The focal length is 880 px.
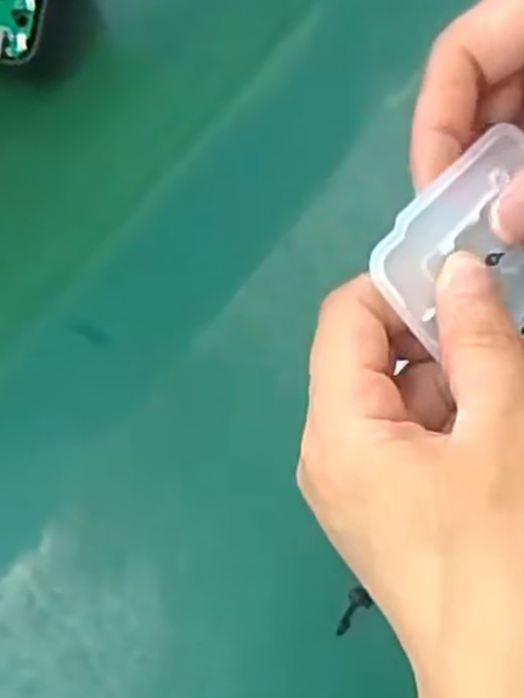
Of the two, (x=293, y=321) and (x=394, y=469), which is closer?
(x=394, y=469)

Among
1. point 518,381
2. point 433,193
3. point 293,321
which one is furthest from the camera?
point 293,321

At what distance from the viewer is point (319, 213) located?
0.342 metres

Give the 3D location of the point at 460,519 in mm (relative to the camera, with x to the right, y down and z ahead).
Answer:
(43, 37, 187)

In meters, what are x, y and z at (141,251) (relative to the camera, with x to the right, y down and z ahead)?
(-0.042, -0.033, 0.333)

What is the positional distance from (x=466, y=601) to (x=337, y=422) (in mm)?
51

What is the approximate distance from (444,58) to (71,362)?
16.2cm

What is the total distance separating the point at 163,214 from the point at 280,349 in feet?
0.207

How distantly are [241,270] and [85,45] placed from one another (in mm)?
142

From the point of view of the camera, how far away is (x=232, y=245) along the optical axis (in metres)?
0.337

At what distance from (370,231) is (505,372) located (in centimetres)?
14.8

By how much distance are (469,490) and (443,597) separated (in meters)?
0.024

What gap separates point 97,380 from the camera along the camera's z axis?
32.3 centimetres

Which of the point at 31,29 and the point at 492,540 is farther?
the point at 31,29

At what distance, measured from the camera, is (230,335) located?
0.333m

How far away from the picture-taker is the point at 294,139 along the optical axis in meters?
0.343

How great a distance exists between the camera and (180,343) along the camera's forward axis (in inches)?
13.00

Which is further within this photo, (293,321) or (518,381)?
(293,321)

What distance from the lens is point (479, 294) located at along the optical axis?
0.724 feet

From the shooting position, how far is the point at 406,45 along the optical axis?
0.360 metres

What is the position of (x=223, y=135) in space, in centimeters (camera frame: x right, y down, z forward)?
(-1.2, -7.5, 33.8)

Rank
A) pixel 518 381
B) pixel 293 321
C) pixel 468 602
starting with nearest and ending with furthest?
pixel 468 602 → pixel 518 381 → pixel 293 321

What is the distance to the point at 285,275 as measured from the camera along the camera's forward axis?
33.8 centimetres
